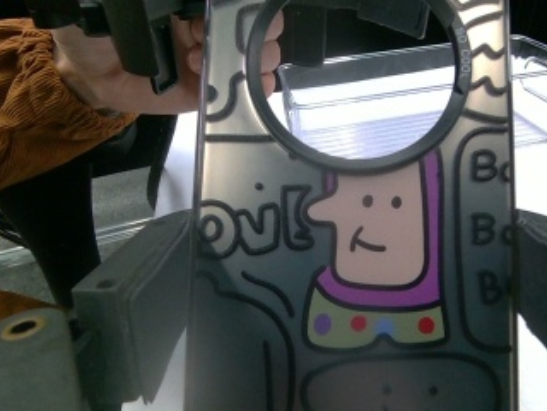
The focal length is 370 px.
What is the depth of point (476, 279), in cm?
7.5
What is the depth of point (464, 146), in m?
0.08
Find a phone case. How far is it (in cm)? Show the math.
Position in the image: (354, 312)
Endpoints: (197, 205), (513, 205)
Apparent size = 513 - 197 = 316 px
Physical size: about 6.8 cm
Depth = focal length * physical size / apparent size = 370 * 6.8 / 316 = 8.0 cm
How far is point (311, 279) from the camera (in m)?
0.08
